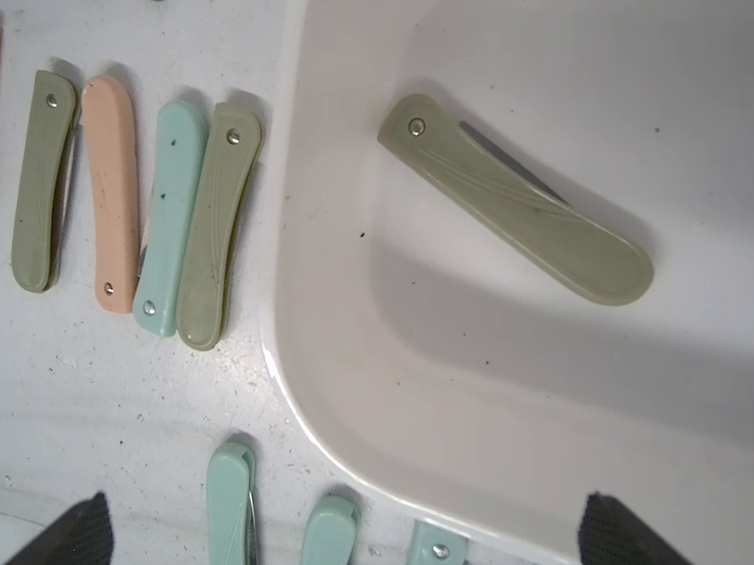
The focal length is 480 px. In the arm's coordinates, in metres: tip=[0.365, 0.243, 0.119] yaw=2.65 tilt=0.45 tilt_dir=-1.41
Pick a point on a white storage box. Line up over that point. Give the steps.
White storage box: at (311, 67)
Going straight down, the gripper lands at: (419, 361)
Error right in the picture: about -0.024 m
Error up in the picture: about 0.094 m
Picture right, in the arm's axes = (cos(yaw), sin(yaw)) = (cos(2.65), sin(2.65)) = (-0.882, 0.472)
Picture up, in the arm's axes = (-sin(yaw), cos(yaw)) = (-0.472, -0.882)
Move = error right * picture right + error up * picture up = -0.024 * (-0.882, 0.472) + 0.094 * (-0.472, -0.882) = (-0.023, -0.094) m
New position = tip + move = (0.365, 0.243) + (-0.023, -0.094) = (0.342, 0.149) m
Distance to move = sqrt((-0.023)^2 + (-0.094)^2) = 0.097 m
Already lined up (within 0.02 m)? 0.097 >= 0.02, so no
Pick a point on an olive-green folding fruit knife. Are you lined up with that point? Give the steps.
Olive-green folding fruit knife: at (513, 200)
Going straight down, the gripper lands at: (419, 361)
Error right in the picture: about 0.032 m
Error up in the picture: about 0.060 m
Picture right, in the arm's axes = (cos(yaw), sin(yaw)) = (cos(2.65), sin(2.65)) = (-0.882, 0.472)
Picture up, in the arm's axes = (-sin(yaw), cos(yaw)) = (-0.472, -0.882)
Move = error right * picture right + error up * picture up = 0.032 * (-0.882, 0.472) + 0.060 * (-0.472, -0.882) = (-0.057, -0.038) m
New position = tip + move = (0.365, 0.243) + (-0.057, -0.038) = (0.308, 0.205) m
Distance to move = sqrt((-0.057)^2 + (-0.038)^2) = 0.069 m
Lined up (within 0.02 m)? 0.069 >= 0.02, so no
